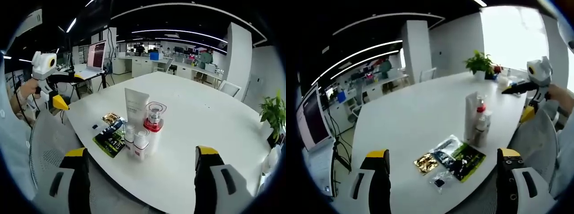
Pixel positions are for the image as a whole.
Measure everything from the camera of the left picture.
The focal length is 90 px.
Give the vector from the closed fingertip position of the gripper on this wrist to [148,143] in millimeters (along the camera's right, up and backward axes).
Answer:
(2, -26, -72)

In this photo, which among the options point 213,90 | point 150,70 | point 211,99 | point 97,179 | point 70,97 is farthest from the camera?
point 150,70

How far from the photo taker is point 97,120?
37.7 cm

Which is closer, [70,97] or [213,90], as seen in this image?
[213,90]

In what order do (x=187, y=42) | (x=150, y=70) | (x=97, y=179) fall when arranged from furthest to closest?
1. (x=187, y=42)
2. (x=150, y=70)
3. (x=97, y=179)

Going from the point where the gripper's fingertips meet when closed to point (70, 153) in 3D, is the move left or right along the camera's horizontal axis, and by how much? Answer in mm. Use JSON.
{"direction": "left", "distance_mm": 89}

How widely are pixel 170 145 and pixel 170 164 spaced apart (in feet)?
0.230

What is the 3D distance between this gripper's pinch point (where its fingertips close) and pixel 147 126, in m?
0.065

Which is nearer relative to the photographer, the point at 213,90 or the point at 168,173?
the point at 168,173

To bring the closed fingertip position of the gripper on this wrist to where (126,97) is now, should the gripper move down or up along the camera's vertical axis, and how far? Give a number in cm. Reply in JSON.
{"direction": "up", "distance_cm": 7.6}

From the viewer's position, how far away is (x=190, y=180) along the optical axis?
173 millimetres

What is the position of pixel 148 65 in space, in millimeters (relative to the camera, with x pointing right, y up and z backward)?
(182, 1253, -2598)

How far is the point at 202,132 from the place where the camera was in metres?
0.324

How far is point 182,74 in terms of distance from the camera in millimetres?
2102

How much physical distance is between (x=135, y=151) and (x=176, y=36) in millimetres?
5856

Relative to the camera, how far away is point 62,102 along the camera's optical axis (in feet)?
0.531

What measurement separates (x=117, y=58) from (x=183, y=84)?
325.0 cm

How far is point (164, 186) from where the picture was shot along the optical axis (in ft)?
0.558

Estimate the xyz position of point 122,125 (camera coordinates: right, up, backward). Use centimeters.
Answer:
(-7.4, -7.3, -35.3)

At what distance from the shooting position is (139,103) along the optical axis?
193 mm

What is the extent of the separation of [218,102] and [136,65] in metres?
2.750

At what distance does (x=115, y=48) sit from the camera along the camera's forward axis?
137.78 inches

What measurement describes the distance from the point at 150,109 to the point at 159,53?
307.1 centimetres

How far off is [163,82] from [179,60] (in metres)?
3.345

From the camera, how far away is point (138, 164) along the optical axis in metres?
0.229

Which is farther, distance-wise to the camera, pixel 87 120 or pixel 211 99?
pixel 211 99

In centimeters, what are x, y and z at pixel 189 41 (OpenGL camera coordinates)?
(277.8, 388.0, -401.9)
